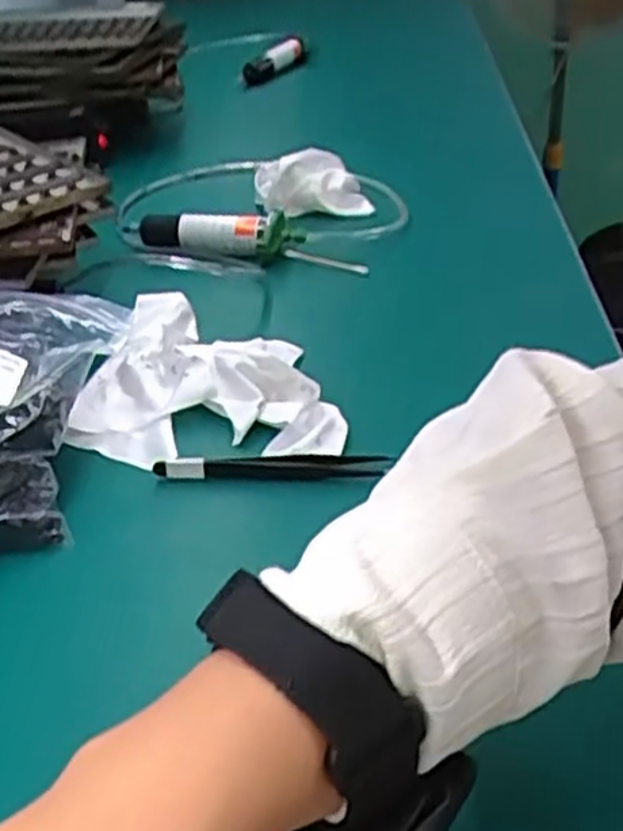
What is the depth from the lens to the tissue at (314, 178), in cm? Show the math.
Edge pixels: (256, 203), (371, 203)
True size across the line of sight ≈ 9.4 cm
Size in the image = 371 - 256 = 115 px
Focal length ≈ 910 px
Depth = focal length * true size / size in the image = 910 * 9.4 / 115 = 74.4 cm
